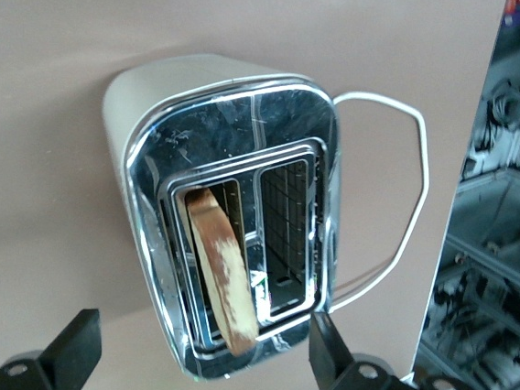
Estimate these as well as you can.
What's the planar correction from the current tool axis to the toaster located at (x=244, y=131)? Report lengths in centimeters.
Right: 2 cm / up: 9 cm.
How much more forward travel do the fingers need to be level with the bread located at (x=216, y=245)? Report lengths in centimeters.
4 cm.
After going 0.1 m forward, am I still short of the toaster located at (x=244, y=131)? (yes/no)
No.
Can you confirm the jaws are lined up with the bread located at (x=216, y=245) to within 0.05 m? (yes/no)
Yes.
